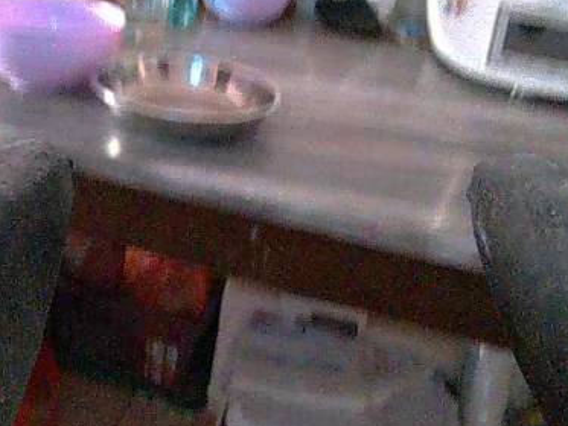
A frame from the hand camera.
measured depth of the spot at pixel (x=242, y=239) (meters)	0.416
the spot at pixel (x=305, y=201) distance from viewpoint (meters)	0.408
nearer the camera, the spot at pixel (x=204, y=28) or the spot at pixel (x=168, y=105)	spot at pixel (x=168, y=105)
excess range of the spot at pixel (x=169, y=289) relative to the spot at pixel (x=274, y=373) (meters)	0.160
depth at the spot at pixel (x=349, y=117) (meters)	0.567
